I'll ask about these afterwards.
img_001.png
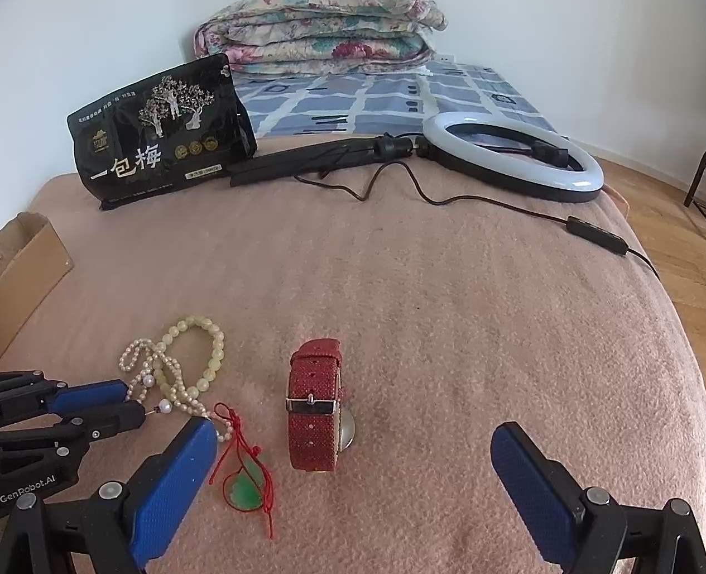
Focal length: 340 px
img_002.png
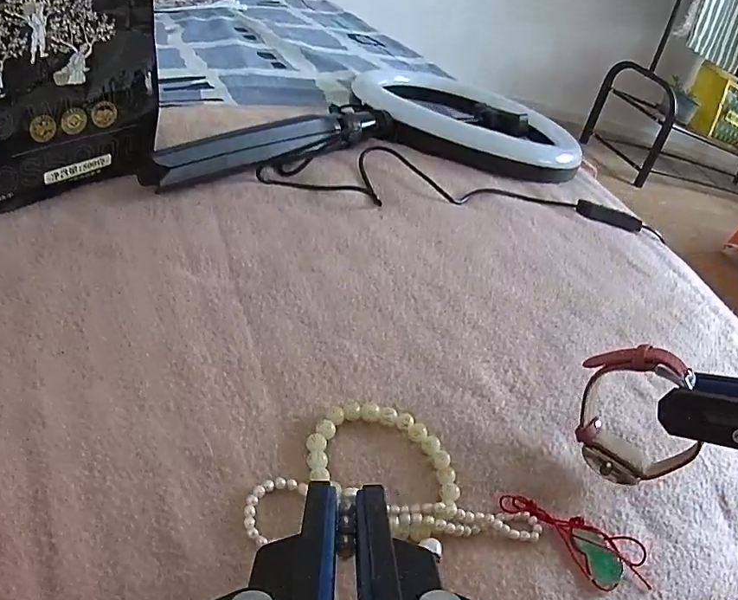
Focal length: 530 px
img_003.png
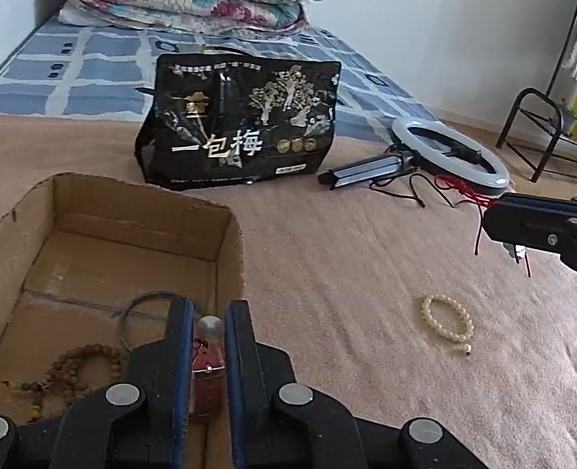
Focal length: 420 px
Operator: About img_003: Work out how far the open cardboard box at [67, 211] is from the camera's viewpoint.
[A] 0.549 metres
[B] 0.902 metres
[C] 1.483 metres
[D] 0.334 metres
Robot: D
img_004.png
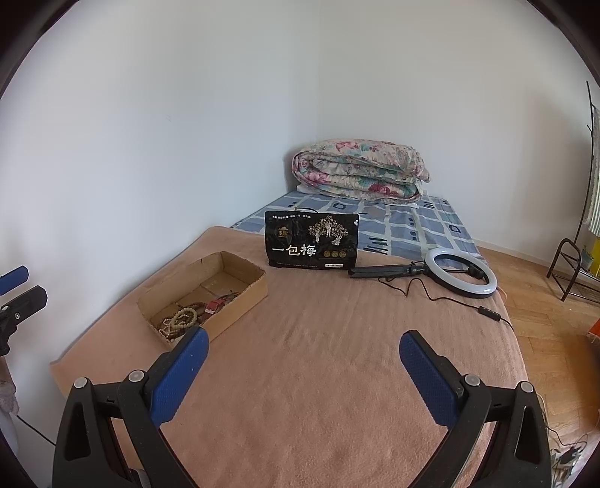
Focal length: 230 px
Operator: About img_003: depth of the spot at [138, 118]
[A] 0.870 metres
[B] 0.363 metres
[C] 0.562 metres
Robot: C
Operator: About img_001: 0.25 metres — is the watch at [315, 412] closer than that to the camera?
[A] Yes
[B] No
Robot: A
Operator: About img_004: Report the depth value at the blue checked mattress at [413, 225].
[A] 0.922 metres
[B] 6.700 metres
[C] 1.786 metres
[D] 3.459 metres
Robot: A
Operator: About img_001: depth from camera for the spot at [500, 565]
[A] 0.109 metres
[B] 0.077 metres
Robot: A
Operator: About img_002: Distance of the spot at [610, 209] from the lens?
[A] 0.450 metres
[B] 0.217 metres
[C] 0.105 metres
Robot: A
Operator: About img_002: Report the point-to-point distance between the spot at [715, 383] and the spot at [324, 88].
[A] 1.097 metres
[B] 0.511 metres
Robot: B
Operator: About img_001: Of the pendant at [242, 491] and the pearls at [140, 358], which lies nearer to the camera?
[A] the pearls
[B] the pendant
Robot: B
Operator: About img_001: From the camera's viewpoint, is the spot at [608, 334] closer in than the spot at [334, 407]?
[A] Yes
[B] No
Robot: B
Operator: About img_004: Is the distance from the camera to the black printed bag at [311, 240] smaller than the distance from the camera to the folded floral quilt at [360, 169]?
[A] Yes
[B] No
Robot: A
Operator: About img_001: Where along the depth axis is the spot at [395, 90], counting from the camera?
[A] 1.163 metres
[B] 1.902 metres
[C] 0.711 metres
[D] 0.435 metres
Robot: C
